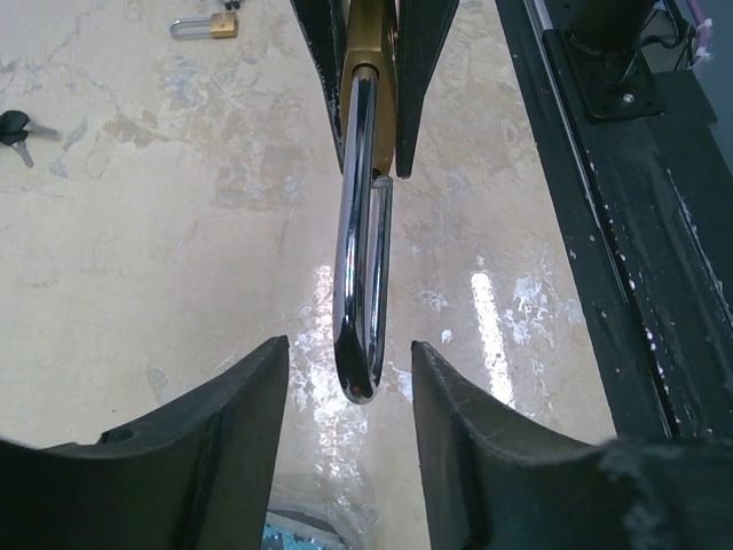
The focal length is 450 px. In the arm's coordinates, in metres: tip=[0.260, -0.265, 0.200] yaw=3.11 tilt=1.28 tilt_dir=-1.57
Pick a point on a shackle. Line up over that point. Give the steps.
Shackle: pixel (362, 262)
Where the gripper would land: (386, 423)
Gap right in the picture ≈ 0.010 m, ignoring height (the point only appears left of the landing spot because of the viewpoint)
Gap up in the picture ≈ 0.009 m
Picture right, in the arm's axes = (cos(yaw), sin(yaw)) = (cos(3.11), sin(3.11)) = (-1.000, 0.032)
Picture up, in the arm's axes = (-sin(yaw), cos(yaw)) = (-0.032, -1.000)
Move = gap right × picture right + gap up × picture up = 0.010 × (-1.000, 0.032) + 0.009 × (-0.032, -1.000) = (-0.010, -0.009) m
Goal = tip + move = (0.260, -0.265) + (-0.010, -0.009) = (0.250, -0.274) m
Length of the move = √((-0.010)² + (-0.009)²) = 0.013 m
Lined up to begin with (within 0.02 m)? 0.013 < 0.02, so yes
